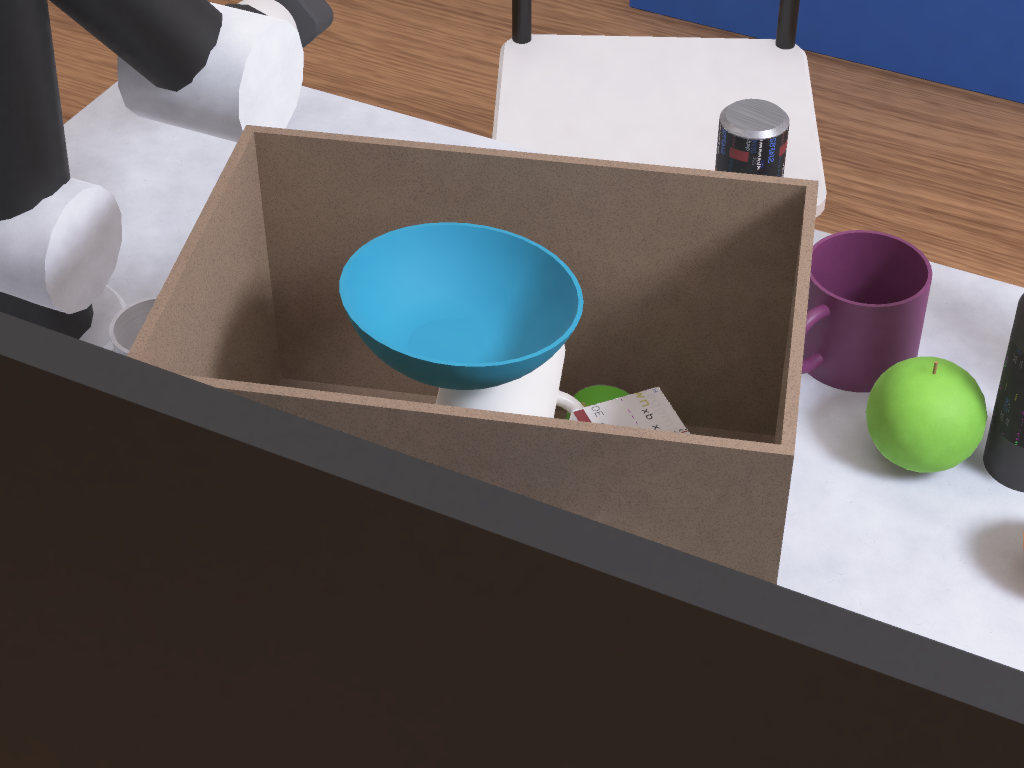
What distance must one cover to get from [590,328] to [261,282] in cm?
23.2

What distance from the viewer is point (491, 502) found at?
2.033 ft

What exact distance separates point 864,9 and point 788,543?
2.355 metres

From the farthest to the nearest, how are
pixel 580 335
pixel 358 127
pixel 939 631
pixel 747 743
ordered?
pixel 358 127, pixel 580 335, pixel 939 631, pixel 747 743

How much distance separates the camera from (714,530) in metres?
1.034

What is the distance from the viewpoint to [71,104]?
3.384m

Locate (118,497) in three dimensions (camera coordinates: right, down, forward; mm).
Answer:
(-150, 43, 699)

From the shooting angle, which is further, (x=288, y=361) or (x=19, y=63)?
(x=288, y=361)

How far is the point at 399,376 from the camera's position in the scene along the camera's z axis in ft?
4.410

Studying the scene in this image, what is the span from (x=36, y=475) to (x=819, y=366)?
76.4cm

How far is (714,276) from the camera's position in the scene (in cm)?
123.5

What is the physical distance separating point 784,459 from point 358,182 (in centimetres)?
39.2

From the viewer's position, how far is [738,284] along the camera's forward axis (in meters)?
1.236

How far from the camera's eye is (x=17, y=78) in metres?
1.206

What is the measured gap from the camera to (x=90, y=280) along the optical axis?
131.5 cm

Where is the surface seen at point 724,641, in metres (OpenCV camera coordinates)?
(0.068, 0.082, 0.589)

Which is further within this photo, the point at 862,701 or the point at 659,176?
the point at 659,176
